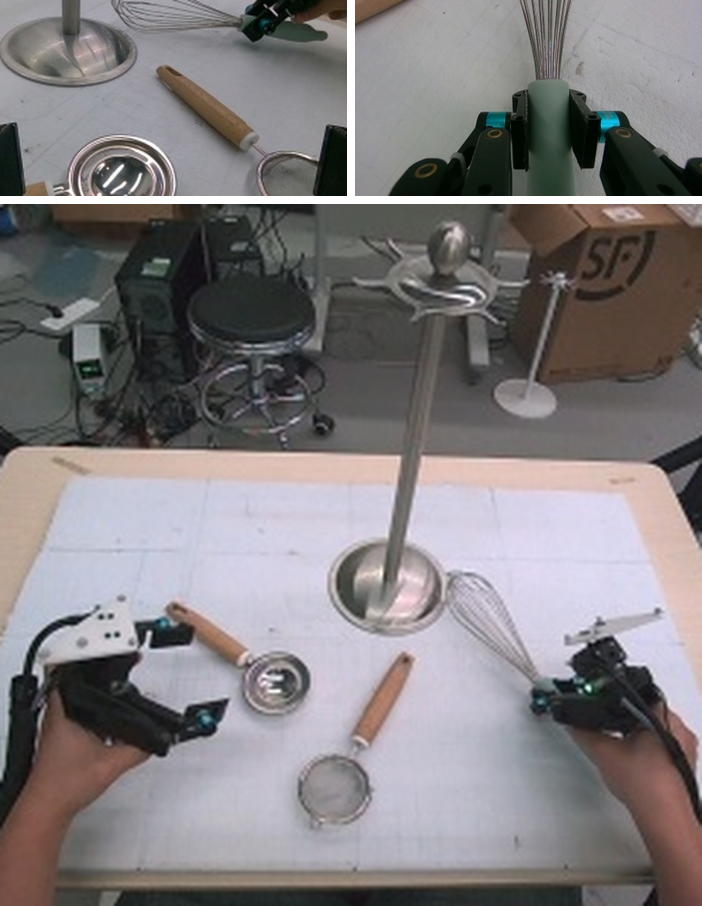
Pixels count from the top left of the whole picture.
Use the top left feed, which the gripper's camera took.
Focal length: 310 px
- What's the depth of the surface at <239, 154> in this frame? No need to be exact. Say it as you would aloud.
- Twenty-six centimetres
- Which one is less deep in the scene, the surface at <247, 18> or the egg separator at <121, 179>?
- The egg separator at <121, 179>
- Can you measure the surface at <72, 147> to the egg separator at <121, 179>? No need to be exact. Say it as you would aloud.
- Five centimetres
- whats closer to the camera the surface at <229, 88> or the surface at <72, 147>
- The surface at <72, 147>
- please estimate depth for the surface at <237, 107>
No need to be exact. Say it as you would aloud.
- Thirty-one centimetres
